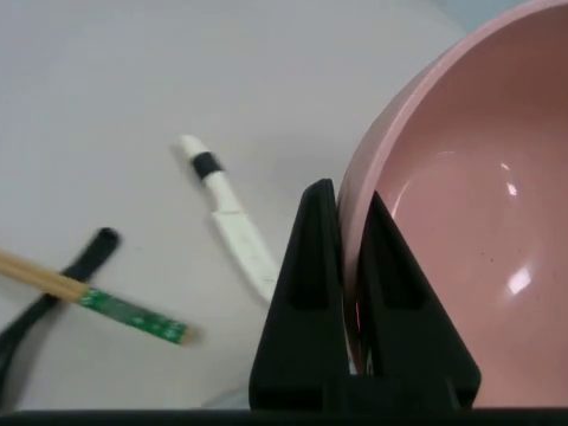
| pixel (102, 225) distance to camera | 32cm |
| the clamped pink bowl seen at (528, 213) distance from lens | 16cm |
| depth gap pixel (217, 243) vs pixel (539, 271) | 17cm |
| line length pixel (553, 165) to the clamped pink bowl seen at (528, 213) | 2cm |
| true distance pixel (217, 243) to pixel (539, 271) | 24cm |
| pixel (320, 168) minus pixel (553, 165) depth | 25cm |
